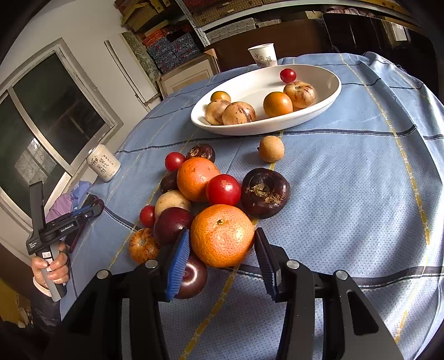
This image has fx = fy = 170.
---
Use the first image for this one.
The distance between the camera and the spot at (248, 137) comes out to 22 centimeters.
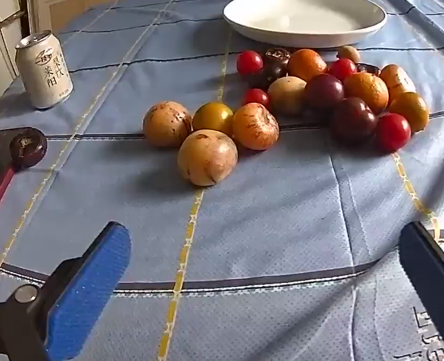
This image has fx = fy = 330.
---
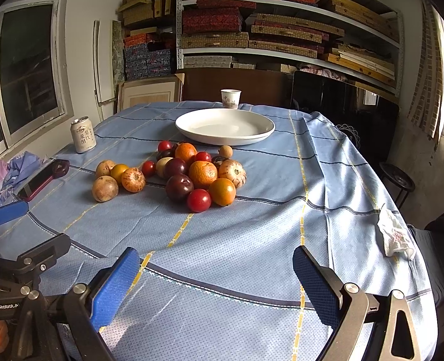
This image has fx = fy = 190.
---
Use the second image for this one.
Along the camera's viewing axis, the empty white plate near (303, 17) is 49 centimeters out.
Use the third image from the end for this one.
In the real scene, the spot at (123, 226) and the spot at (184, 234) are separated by 17 centimeters, point to point.
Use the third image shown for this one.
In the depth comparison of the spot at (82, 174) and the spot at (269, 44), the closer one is the spot at (82, 174).
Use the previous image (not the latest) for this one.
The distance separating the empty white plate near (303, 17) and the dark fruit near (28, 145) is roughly 46 centimeters.
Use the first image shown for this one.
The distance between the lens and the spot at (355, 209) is 11 centimeters.
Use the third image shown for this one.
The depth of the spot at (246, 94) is 138 centimeters.
